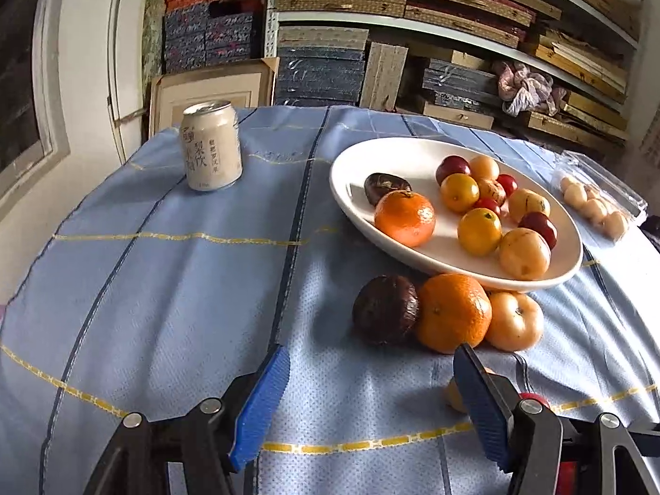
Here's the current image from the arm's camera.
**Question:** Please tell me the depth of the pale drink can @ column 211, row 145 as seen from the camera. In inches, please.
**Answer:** around 9.2 inches

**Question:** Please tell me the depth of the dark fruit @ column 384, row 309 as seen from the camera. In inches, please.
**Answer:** around 5.9 inches

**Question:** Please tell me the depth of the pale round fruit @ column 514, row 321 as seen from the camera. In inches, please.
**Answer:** around 6.3 inches

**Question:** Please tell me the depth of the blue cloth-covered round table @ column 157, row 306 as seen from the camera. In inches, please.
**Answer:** around 6.4 inches

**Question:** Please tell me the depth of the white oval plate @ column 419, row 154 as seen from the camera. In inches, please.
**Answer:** around 13.4 inches

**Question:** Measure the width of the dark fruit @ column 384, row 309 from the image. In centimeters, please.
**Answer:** around 3.6 centimeters

